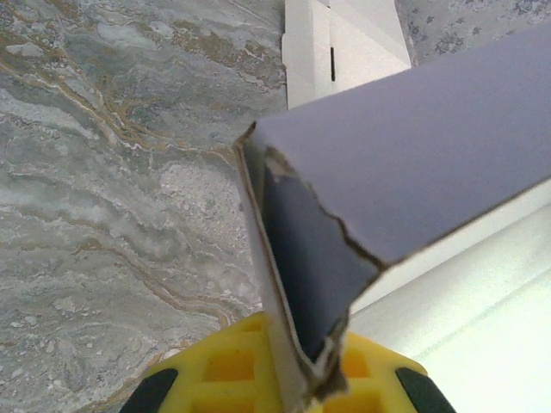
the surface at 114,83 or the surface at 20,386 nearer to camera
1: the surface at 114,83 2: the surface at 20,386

2

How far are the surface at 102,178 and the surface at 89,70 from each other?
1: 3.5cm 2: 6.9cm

2

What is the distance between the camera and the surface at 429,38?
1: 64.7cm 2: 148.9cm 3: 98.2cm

1

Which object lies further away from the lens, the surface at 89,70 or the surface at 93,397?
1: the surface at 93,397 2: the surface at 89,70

2

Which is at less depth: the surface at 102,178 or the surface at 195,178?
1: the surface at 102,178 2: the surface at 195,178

1

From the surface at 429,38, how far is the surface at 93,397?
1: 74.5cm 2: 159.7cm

1

